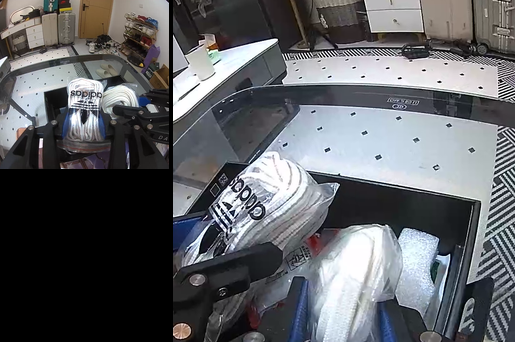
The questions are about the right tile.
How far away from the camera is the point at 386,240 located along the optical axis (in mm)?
108

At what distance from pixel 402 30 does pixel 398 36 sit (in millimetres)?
119

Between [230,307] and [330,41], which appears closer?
[230,307]

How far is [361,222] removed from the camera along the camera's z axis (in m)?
0.18

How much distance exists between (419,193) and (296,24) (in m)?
2.24

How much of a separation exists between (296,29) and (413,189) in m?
2.24

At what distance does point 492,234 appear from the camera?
1.929ft

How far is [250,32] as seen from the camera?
1.97m

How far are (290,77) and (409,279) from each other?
1.65m

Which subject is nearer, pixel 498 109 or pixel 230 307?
pixel 230 307

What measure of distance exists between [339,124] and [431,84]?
981 millimetres

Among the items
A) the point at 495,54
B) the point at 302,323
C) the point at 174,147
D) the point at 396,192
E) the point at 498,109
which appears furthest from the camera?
the point at 495,54

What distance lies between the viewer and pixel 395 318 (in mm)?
85

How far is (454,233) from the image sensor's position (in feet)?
0.49

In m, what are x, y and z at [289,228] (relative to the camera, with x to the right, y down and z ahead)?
(-0.026, 0.027, 0.132)

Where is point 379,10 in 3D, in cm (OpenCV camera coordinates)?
(21.5, -100.9, 154.7)

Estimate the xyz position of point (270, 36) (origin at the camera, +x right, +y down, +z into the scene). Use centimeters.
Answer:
(-54.6, -104.7, 192.9)

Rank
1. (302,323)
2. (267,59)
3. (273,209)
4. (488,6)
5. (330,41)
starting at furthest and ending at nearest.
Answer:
(330,41)
(488,6)
(267,59)
(273,209)
(302,323)

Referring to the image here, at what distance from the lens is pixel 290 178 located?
134mm

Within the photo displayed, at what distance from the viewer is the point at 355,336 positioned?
0.08m

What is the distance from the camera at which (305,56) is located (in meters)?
1.85

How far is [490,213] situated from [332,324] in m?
0.66

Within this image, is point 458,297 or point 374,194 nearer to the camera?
point 458,297
